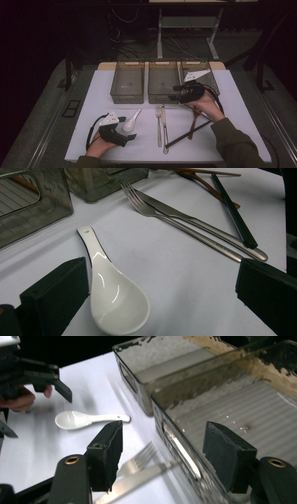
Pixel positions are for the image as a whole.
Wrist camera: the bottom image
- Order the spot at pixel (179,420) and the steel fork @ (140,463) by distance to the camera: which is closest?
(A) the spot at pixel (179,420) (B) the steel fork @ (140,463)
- (B) the steel fork @ (140,463)
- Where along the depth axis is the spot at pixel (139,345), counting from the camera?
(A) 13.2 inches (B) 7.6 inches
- (A) 13.2 inches
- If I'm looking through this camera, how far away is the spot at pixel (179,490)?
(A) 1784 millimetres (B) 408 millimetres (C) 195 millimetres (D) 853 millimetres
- (C) 195 millimetres
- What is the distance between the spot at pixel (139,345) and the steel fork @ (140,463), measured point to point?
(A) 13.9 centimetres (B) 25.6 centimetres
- (B) 25.6 centimetres
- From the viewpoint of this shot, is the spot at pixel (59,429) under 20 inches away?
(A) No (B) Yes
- (B) Yes
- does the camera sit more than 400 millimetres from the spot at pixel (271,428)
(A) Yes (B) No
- (B) No
